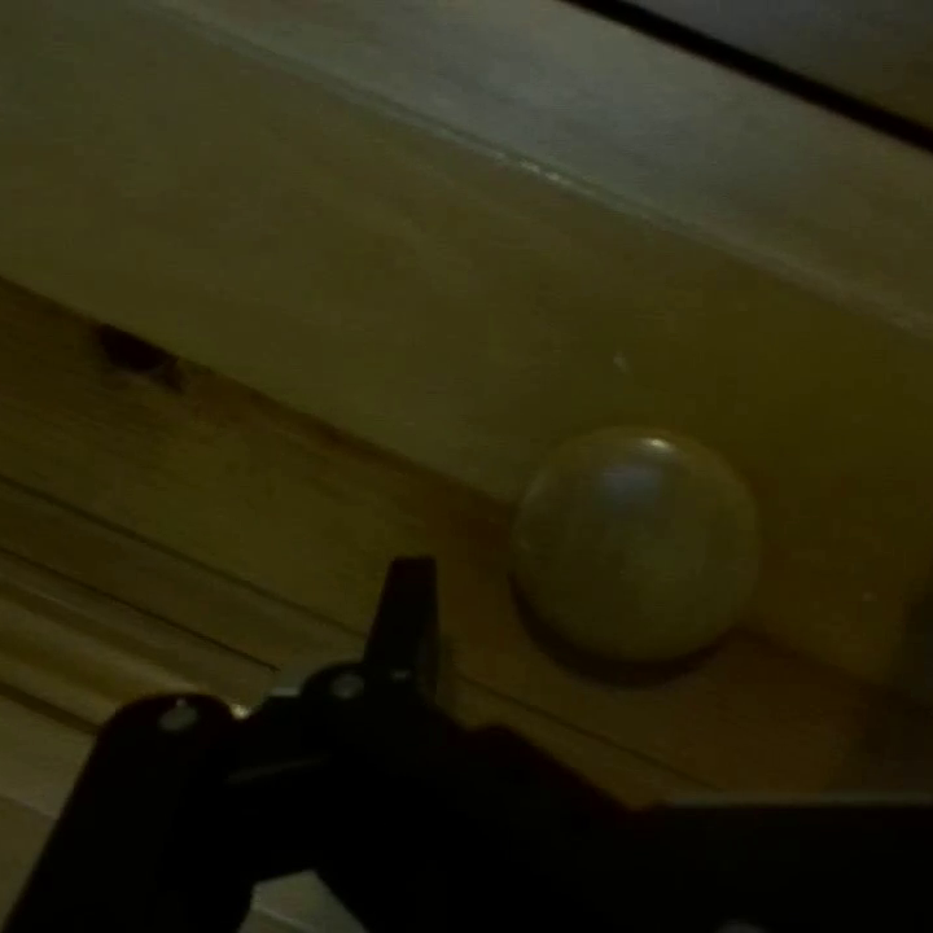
Edge to edge, how wide is the round wooden knob at (639, 509)?
~1.7 inches.

From this vantage point, how far off is the round wooden knob at (639, 509)?
~6.6 inches.

